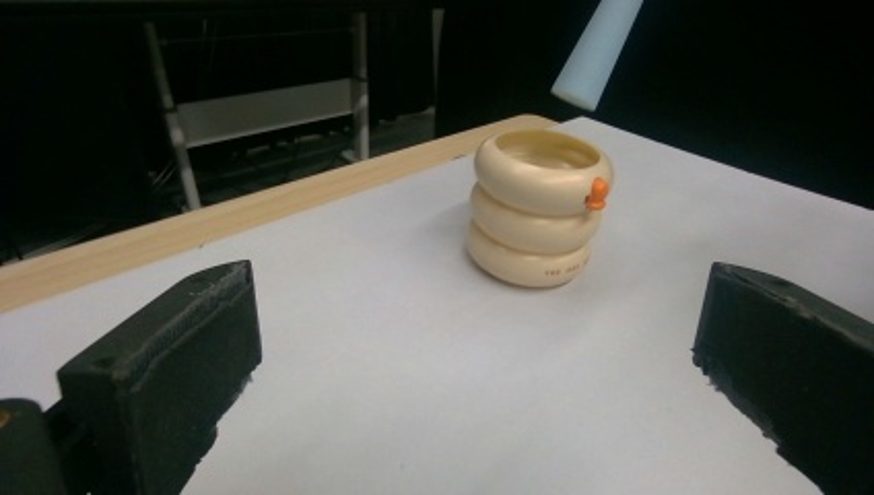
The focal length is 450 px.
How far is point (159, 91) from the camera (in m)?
1.343
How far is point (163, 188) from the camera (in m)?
1.622
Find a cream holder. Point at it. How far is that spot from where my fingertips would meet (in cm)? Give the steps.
Where the fingertips would meet: at (477, 272), depth ~ 11.2 cm
Cream holder: at (545, 174), depth ~ 29.7 cm
Forward = object depth - fingertip depth = 29.7 - 11.2 = 18.5 cm
Right of the fingertips ~ 6.3 cm
Down from the fingertips ~ -5.5 cm
Straight-line distance = sqrt(forward**2 + right**2 + down**2) = sqrt(18.5**2 + 6.3**2 + (-5.5)**2) = 20.3 cm
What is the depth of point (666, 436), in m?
0.251
